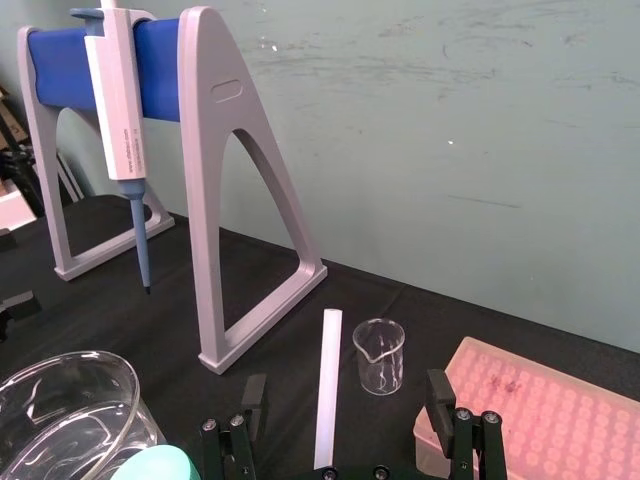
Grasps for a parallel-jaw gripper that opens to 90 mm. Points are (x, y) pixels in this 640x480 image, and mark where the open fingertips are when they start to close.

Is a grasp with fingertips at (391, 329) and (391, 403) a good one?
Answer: Yes

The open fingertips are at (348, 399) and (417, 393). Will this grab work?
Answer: No

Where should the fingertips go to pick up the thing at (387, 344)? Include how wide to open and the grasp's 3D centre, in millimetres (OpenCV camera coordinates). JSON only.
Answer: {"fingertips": [[342, 362], [417, 361]], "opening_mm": 60, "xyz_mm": [44, 93, 315]}

